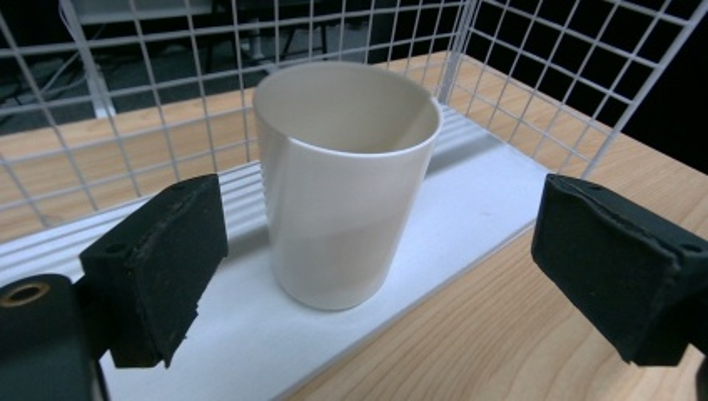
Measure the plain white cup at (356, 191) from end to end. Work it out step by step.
Real size ≈ 11.4 cm
Edges: (342, 62), (369, 296)
Apparent size = √((369 - 342)² + (296 - 62)²) = 236 px
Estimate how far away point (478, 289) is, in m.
0.228
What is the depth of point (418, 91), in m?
0.153
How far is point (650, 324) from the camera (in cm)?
6.5
